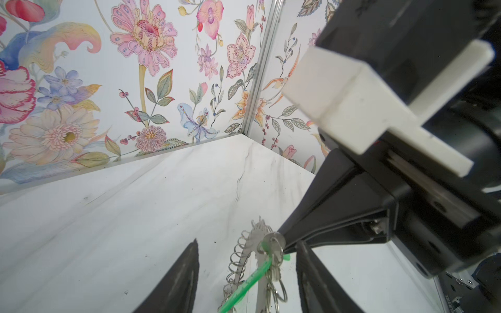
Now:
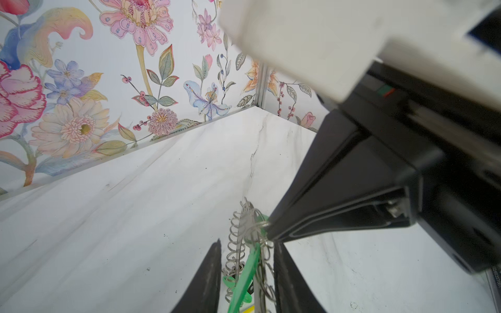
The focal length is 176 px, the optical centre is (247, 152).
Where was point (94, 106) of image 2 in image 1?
[85, 115]
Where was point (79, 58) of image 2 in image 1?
[81, 68]
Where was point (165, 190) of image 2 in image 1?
[149, 208]
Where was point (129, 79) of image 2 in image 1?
[126, 94]
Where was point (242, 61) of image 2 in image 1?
[234, 92]
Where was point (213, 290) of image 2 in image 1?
on the gripper
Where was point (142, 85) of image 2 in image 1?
[137, 101]
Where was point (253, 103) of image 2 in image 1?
[239, 131]
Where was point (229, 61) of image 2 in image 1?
[222, 90]
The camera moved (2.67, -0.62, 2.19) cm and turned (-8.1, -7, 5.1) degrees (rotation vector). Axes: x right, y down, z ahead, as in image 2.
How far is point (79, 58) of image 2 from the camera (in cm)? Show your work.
In image 1: (81, 68)
Lens distortion: small, but non-square pixels can throw off triangulation
Depth: about 34.1 cm
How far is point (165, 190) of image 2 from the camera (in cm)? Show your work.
In image 1: (149, 208)
Lens distortion: small
Without the rotation = (149, 208) rotated by (8.1, 7, -5.1) degrees = (182, 186)
Parallax in x = 182 - 165 = 17 px
Pixels from centre = 182 - 247 = -65 px
Depth = (focal length * move right - pixels from centre * move ahead) / parallax = (176 * 2.67 - (-65) * 2.19) / 17 = (469.92 - (-142.35)) / 17 = 612.27 / 17 = 36.0 cm
